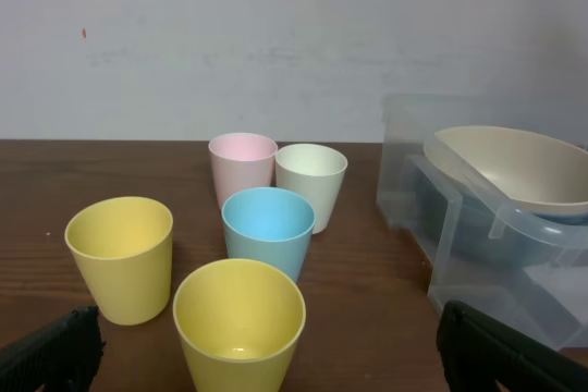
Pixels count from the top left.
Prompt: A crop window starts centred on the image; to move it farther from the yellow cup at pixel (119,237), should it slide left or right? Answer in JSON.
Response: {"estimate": "right"}

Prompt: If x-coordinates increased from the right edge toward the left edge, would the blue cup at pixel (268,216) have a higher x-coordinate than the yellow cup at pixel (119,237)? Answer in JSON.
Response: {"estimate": "no"}

